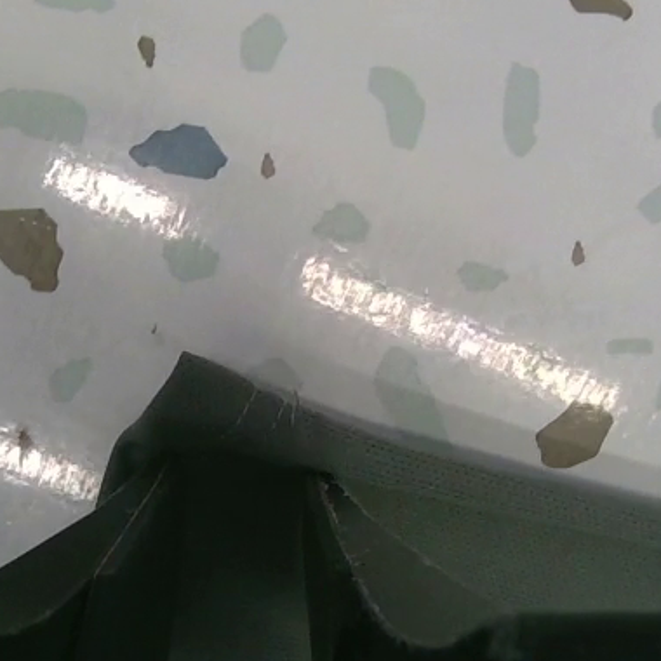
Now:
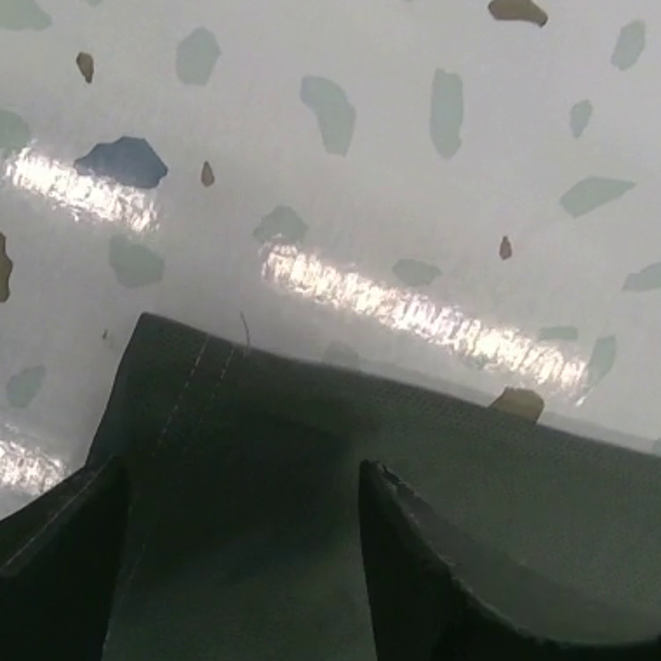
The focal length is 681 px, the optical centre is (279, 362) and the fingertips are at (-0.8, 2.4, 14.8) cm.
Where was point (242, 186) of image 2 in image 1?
[304, 180]
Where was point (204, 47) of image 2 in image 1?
[270, 34]
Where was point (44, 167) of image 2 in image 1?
[100, 154]
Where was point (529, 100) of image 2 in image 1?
[610, 97]
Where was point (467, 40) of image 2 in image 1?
[545, 33]
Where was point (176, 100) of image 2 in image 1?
[239, 87]
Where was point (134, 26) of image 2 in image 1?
[199, 11]
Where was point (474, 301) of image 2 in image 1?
[541, 309]
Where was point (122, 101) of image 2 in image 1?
[183, 88]
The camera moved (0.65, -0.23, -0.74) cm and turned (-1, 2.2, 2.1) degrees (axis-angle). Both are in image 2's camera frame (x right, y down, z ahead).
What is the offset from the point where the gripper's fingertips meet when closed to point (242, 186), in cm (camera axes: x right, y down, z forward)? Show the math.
Same point in image 1: (304, 180)
Lens distortion: small
Without the rotation = (304, 180) rotated by (1, -2.2, -2.1) degrees = (271, 167)
Shift in x = 271 − 242 = 29 px
Pixels from centre = 271 − 279 = -8 px
Depth = (focal length × move right − pixels from centre × move ahead) ÷ shift = (681 × 0.65 − (-8) × (-0.74)) ÷ 29 = (442.65 − 5.92) ÷ 29 = 436.73 ÷ 29 = 15.1 cm
Right of the camera = (x − centre x) × depth ÷ focal length = (242 − 279) × 15.1 ÷ 681 = -0.8 cm
Down from the camera = (y − centre y) × depth ÷ focal length = (186 − 362) × 15.1 ÷ 681 = -3.9 cm
Offset = (right, down, depth) − fingertips = (-0.8, -3.9, 15.1) − (-0.8, 2.4, 14.8) = (0.0, -6.3, 0.3) cm
Would closing now pinch that exact spot? no
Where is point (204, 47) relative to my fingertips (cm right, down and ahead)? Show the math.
Same point in image 1: (270, 34)
Lens distortion: small
Without the rotation = (270, 34) rotated by (1, -2.2, -2.1) degrees = (231, 20)
Shift in x = 231 − 204 = 27 px
Pixels from centre = 231 − 279 = -48 px
Depth = (focal length × move right − pixels from centre × move ahead) ÷ shift = (681 × 0.65 − (-48) × (-0.74)) ÷ 27 = (442.65 − 35.52) ÷ 27 = 407.13 ÷ 27 = 15.1 cm
Right of the camera = (x − centre x) × depth ÷ focal length = (204 − 279) × 15.1 ÷ 681 = -1.7 cm
Down from the camera = (y − centre y) × depth ÷ focal length = (47 − 362) × 15.1 ÷ 681 = -7.0 cm
Offset = (right, down, depth) − fingertips = (-1.7, -7.0, 15.1) − (-0.8, 2.4, 14.8) = (-0.9, -9.4, 0.3) cm
Would closing now pinch that exact spot? no
